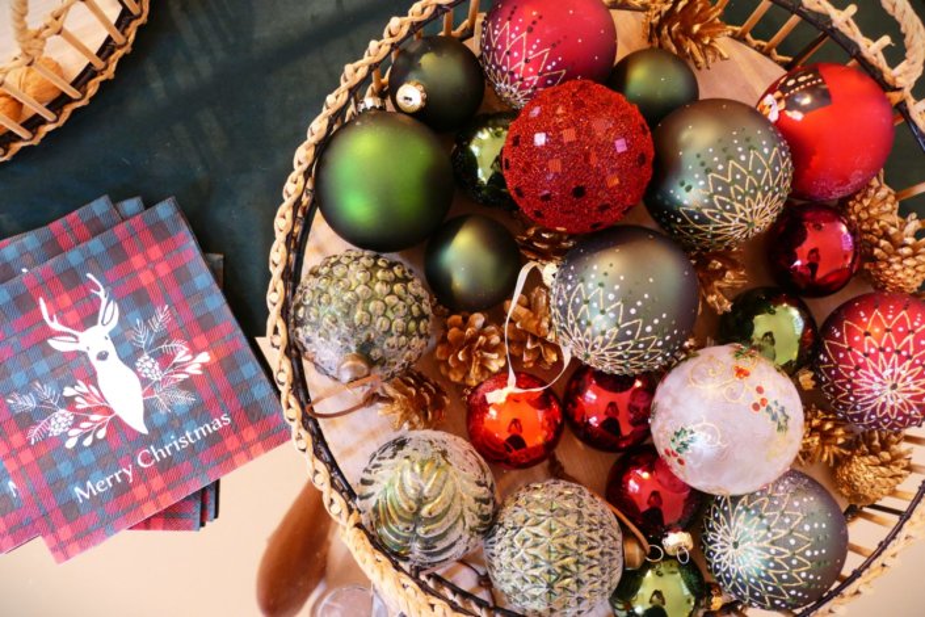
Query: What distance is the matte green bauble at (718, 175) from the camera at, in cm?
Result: 50.9
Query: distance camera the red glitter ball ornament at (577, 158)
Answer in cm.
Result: 47.9
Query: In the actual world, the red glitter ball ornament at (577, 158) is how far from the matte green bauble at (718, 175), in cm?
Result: 8.4
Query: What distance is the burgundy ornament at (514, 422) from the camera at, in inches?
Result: 21.8
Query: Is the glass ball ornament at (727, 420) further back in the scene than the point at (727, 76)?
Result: No
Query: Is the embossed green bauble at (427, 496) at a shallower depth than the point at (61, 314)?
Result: Yes
